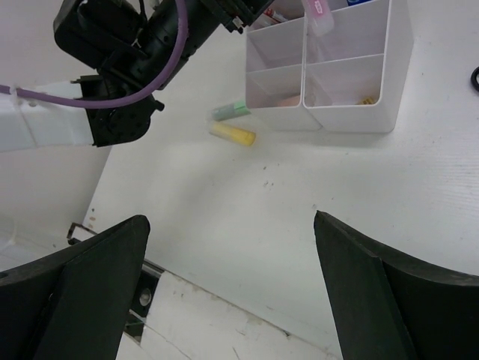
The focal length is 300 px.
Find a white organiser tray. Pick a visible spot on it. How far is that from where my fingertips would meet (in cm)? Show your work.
Where the fingertips would meet: at (230, 220), depth ≈ 14.9 cm
White organiser tray: at (356, 63), depth ≈ 32.7 cm
Ahead = object depth - fingertip depth = 32.7 - 14.9 = 17.8 cm
Right of the fingertips ≈ 13.4 cm
Down from the fingertips ≈ -15.2 cm
Total distance = √(ahead² + right² + down²) = √(17.8² + 13.4² + (-15.2)²) = 27.0 cm
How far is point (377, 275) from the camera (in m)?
0.08
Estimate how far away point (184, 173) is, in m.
0.58
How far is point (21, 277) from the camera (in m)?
0.07
